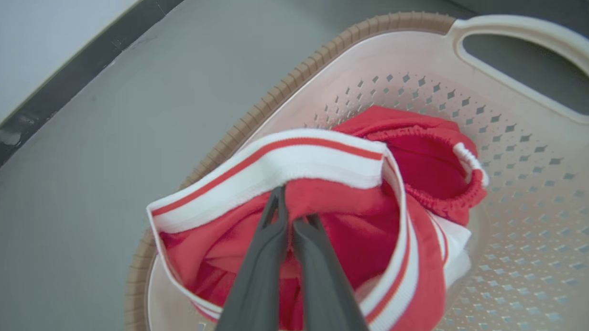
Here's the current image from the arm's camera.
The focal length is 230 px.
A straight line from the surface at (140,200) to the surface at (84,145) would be 17.7 cm long.
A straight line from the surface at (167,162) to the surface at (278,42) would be 28.3 cm long.
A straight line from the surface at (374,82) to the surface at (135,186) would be 38.0 cm long.
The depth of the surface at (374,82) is 21.9 cm.
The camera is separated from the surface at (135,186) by 36.9 cm.
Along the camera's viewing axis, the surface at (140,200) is 35.9 cm out.
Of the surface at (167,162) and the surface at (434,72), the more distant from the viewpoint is the surface at (167,162).
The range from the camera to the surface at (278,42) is 42.5 cm.
